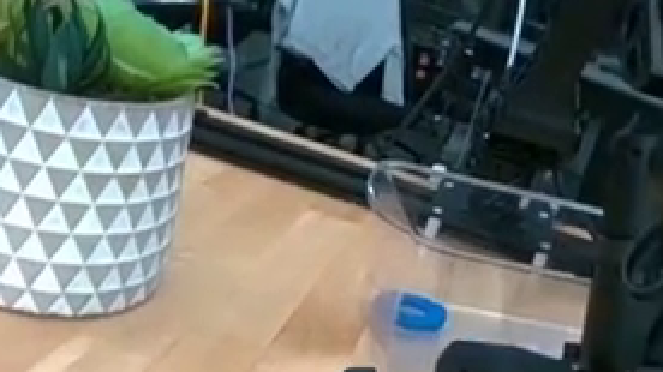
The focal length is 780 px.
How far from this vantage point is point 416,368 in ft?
1.582

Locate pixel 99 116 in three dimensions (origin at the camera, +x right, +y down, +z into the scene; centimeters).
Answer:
(-11.6, -3.4, 41.3)

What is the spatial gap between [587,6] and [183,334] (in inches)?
16.78

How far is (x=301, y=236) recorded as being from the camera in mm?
665

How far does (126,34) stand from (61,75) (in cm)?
4.6

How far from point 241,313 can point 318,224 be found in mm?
208

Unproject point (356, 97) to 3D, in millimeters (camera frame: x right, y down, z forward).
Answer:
(100, -320, 2910)

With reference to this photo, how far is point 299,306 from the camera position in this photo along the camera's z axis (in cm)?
53.6

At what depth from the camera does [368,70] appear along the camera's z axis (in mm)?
2821

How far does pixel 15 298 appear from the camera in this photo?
0.440 meters

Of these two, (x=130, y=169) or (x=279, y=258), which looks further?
(x=279, y=258)

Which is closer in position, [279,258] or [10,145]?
[10,145]

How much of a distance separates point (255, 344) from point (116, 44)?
0.186m

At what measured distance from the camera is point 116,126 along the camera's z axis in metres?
0.420

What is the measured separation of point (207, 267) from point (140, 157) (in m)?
0.146

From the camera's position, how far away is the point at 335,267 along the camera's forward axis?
61.8cm

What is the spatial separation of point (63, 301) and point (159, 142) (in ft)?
0.336

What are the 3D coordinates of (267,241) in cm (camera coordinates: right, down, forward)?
(-5.0, 4.6, 63.4)

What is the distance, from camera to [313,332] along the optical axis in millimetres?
502

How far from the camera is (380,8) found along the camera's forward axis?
2762 millimetres
